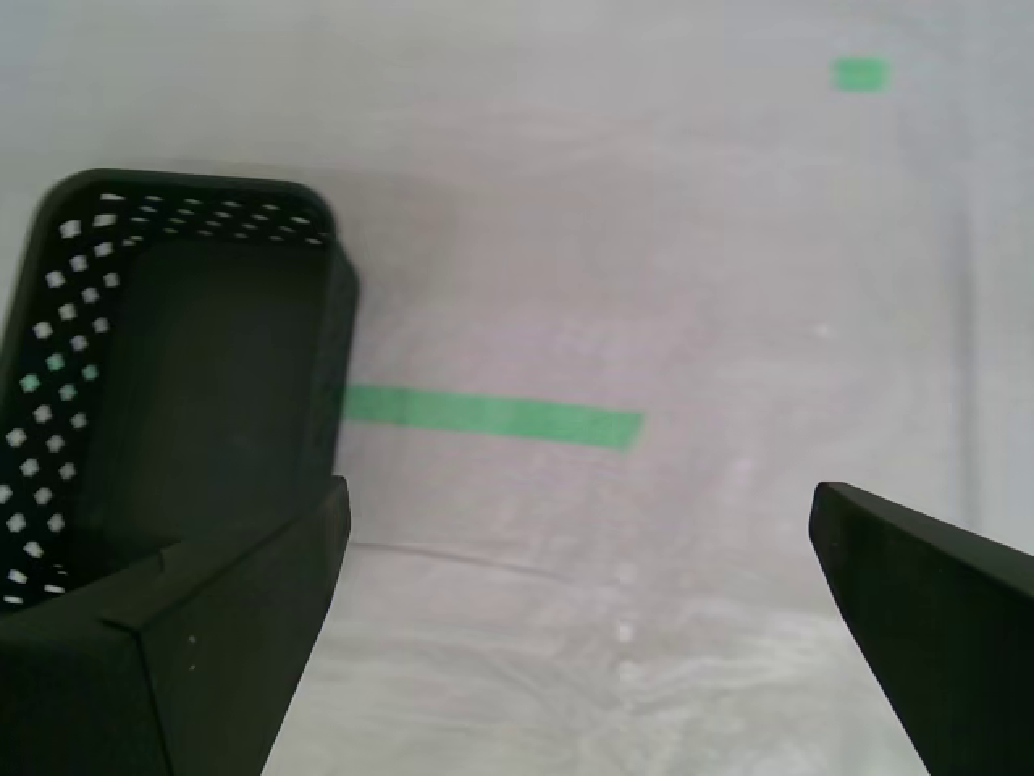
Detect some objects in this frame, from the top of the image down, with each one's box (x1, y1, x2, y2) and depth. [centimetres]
- green tape strip: [832, 57, 889, 91], 34.3 cm
- green tape strip: [346, 385, 643, 449], 31.1 cm

